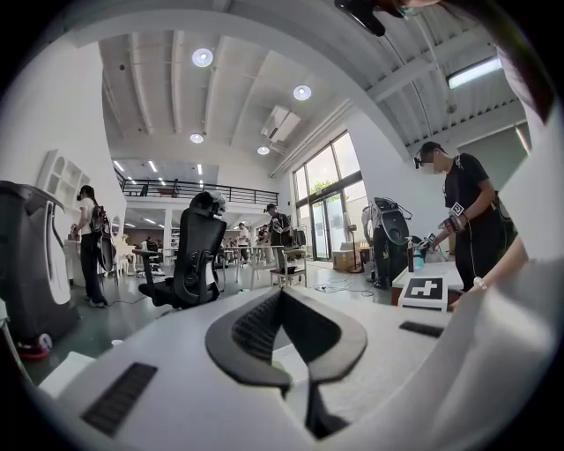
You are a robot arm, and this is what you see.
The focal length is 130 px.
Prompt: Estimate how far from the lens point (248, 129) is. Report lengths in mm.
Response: 5277

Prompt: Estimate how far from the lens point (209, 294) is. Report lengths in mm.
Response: 855

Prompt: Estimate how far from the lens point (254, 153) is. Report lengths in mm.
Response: 6864

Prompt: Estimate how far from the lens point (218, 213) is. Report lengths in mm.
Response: 948

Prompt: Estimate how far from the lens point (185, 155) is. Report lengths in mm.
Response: 4994

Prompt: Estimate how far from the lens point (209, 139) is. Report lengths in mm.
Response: 5486

